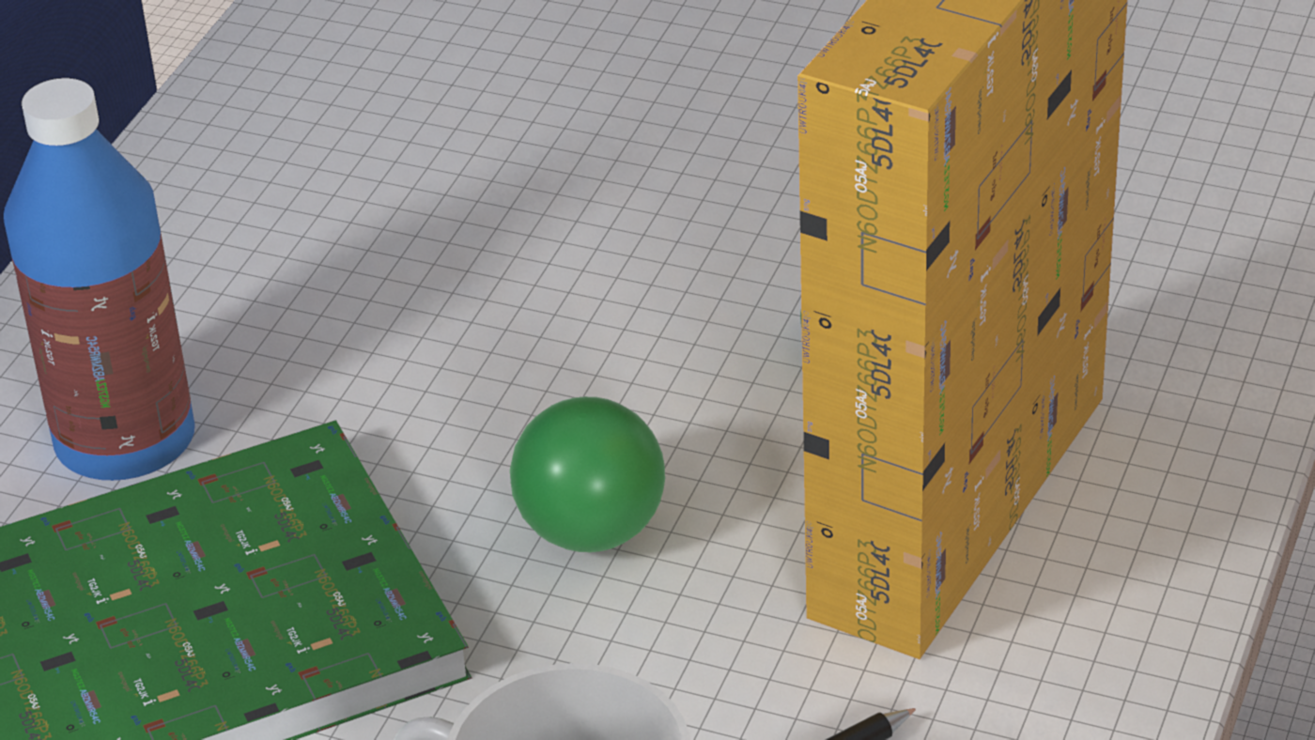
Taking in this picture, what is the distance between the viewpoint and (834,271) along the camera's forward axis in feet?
3.985

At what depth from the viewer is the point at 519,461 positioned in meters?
1.353

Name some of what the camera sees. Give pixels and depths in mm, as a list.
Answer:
- box [948,289]: 1218 mm

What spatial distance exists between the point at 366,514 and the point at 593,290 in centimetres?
19.9

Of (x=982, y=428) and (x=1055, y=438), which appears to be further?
(x=1055, y=438)

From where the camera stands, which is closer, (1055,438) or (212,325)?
(1055,438)

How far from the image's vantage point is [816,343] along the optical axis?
124.2 centimetres

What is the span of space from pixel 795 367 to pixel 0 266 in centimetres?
65.5

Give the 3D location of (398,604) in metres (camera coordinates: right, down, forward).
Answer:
(-0.108, 0.098, 1.334)

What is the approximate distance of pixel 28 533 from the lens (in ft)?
4.516

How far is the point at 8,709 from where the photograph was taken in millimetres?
1296

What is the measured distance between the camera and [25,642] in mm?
1325

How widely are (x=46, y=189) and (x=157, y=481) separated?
0.467 feet

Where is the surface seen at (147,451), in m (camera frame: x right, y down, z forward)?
(-0.227, 0.036, 1.424)

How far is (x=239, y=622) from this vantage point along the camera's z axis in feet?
4.361

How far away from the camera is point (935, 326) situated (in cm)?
121.8

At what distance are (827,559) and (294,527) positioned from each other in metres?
0.234

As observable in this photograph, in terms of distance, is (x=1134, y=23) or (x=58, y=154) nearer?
(x=58, y=154)
